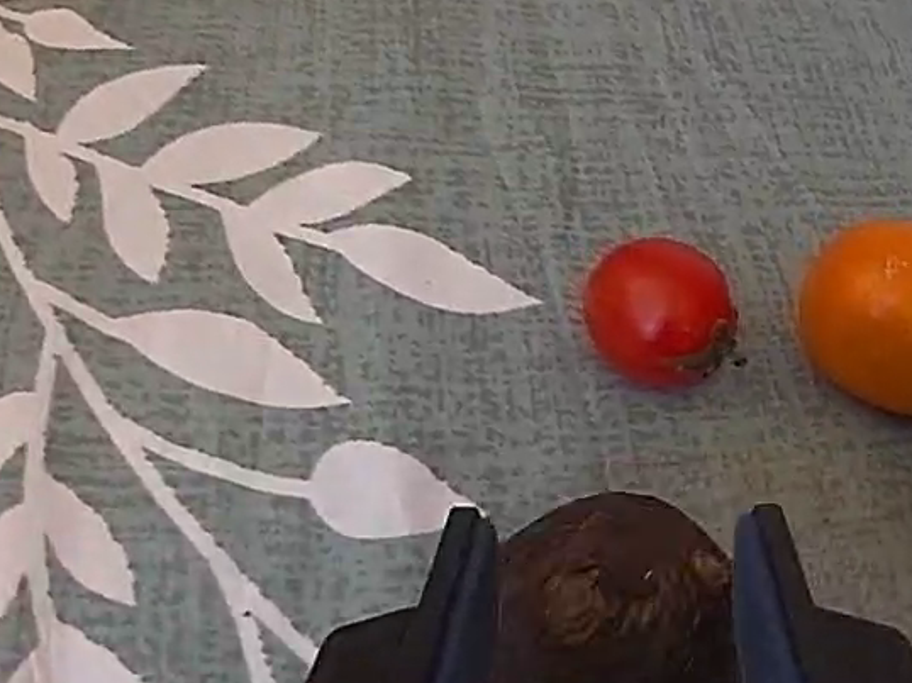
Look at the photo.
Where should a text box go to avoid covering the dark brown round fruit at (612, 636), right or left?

left

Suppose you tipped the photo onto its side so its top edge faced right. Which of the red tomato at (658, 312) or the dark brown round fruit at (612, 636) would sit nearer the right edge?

the red tomato

